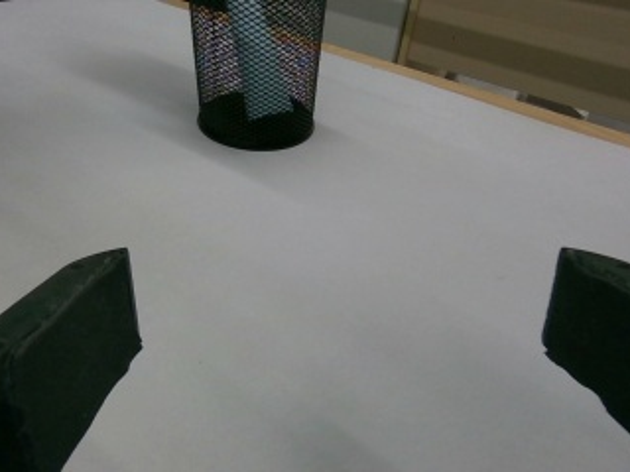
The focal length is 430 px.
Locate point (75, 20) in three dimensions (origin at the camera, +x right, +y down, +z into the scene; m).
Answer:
(-0.260, -0.234, 0.452)

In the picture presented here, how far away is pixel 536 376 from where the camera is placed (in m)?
0.17

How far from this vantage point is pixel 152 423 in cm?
13.8

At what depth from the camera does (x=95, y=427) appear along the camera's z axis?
13.4cm

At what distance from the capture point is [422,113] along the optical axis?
14.13 inches

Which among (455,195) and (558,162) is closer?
(455,195)

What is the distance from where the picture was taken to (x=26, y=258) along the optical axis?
0.609 feet

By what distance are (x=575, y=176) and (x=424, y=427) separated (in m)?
0.23

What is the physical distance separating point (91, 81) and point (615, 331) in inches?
14.87

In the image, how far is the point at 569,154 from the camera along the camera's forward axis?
0.33 metres

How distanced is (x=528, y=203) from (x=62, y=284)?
0.877ft

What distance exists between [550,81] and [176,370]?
1433mm

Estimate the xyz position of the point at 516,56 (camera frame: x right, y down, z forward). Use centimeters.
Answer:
(59.8, -53.5, 128.5)

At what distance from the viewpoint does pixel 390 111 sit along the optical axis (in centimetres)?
35.6

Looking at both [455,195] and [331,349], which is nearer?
[331,349]

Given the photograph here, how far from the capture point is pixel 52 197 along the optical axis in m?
0.22

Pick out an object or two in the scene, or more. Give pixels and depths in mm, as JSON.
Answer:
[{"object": "cup", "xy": [258, 67], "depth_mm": 249}]

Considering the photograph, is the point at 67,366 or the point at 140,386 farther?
the point at 140,386
